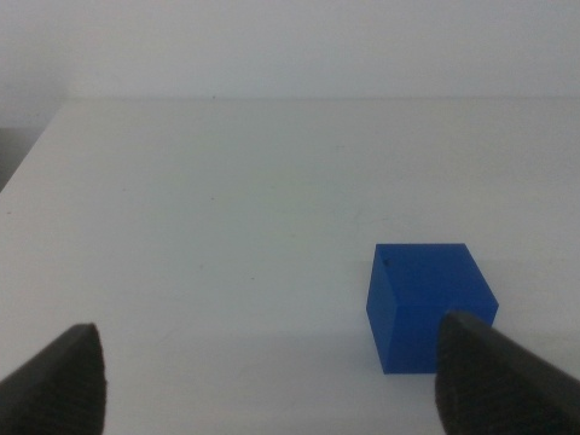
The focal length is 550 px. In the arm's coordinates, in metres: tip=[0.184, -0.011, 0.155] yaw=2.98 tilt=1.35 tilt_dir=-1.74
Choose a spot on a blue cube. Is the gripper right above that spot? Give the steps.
Blue cube: at (429, 306)
Spot straight below the gripper: below the image
Gap right in the image ≈ 0.081 m
Gap up in the image ≈ 0.116 m
Image right, in the arm's axes = (cos(yaw), sin(yaw)) = (cos(2.98), sin(2.98)) = (-0.987, 0.161)
Image up, in the arm's axes = (-sin(yaw), cos(yaw)) = (-0.161, -0.987)
Move = gap right · image right + gap up · image up = 0.081 · (-0.987, 0.161) + 0.116 · (-0.161, -0.987) = (-0.099, -0.101) m
Goal = tip + move = (0.184, -0.011) + (-0.099, -0.101) = (0.085, -0.112) m
Length of the move = √((-0.099)² + (-0.101)²) = 0.141 m
Lined up (within 0.02 m)? 0.141 ≥ 0.02, so no
